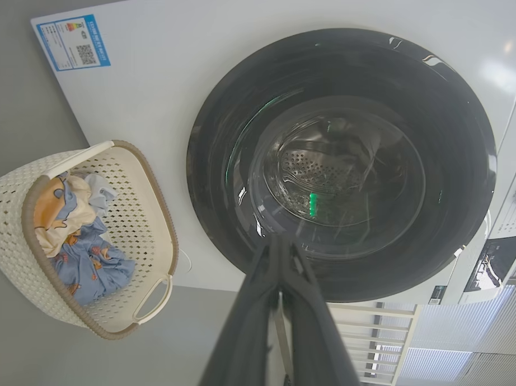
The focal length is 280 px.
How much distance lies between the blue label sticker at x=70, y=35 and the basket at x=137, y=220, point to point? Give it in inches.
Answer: 12.8in.
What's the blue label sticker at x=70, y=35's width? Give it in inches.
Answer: 2.6in.
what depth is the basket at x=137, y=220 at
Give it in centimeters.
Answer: 54.1cm.
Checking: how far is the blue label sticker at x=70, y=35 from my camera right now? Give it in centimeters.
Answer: 38.0cm.
